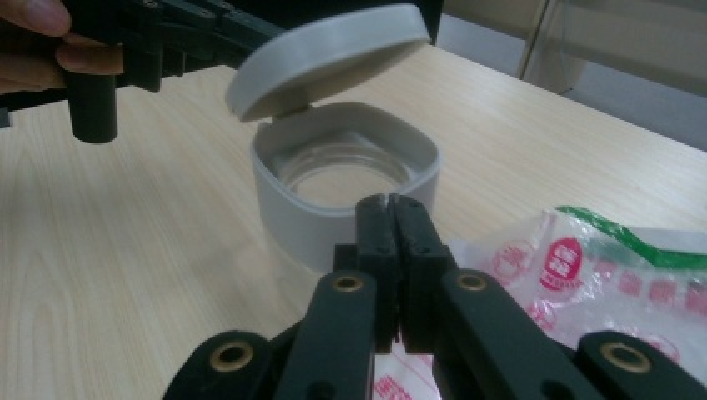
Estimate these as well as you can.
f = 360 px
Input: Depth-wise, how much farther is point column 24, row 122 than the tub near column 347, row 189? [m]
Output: 0.06 metres
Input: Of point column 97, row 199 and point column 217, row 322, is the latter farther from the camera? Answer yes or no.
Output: no
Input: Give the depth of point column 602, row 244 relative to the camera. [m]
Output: 0.18 metres
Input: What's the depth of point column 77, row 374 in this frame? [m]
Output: 0.18 metres
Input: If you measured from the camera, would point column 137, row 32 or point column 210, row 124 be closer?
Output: point column 137, row 32
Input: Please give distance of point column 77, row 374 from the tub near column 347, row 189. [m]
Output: 0.20 metres
